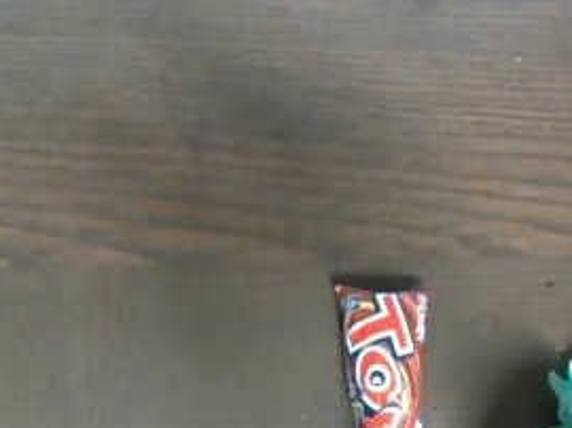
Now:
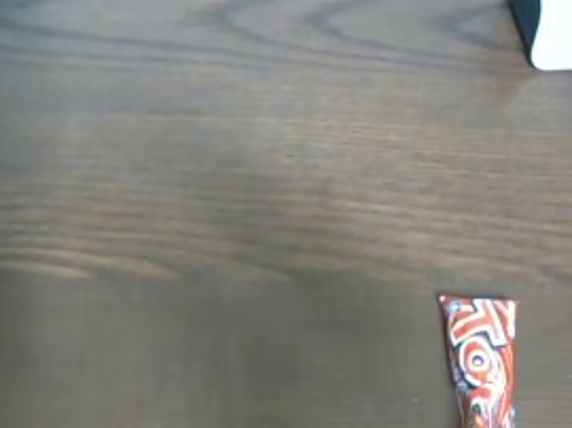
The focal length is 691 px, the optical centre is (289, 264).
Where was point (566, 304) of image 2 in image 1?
[490, 285]
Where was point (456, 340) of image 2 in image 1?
[353, 346]
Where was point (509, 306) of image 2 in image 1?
[419, 300]
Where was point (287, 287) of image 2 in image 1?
[143, 274]
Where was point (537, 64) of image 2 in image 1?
out of view
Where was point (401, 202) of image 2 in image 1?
[292, 153]
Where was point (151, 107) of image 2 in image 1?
out of view
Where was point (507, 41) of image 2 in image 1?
out of view
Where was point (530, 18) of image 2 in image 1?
out of view
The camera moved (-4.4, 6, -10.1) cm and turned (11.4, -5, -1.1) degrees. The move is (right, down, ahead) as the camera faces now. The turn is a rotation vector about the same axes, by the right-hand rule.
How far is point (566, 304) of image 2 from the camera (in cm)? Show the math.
Match in image 1: (490, 285)
Lens distortion: small
Corrected for the turn = (490, 285) rotated by (-11.4, 5, 1.1) degrees = (562, 433)
Parallax in y = 433 - 304 = 129 px
Pixels from centre = 433 - 264 = 169 px
Depth = (focal length * move down - pixels from centre * move ahead) / parallax = (691 * 6 - 169 * (-10.1)) / 129 = (4146 - (-1706.9)) / 129 = 5852.9 / 129 = 45.4 cm
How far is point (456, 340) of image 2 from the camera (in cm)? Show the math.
Match in image 1: (353, 346)
Lens distortion: small
Corrected for the turn = (353, 346) rotated by (-11.4, 5, 1.1) degrees = (416, 495)
Parallax in y = 495 - 340 = 155 px
Pixels from centre = 495 - 264 = 231 px
Depth = (focal length * move down - pixels from centre * move ahead) / parallax = (691 * 6 - 231 * (-10.1)) / 155 = (4146 - (-2333.1)) / 155 = 6479.1 / 155 = 41.8 cm
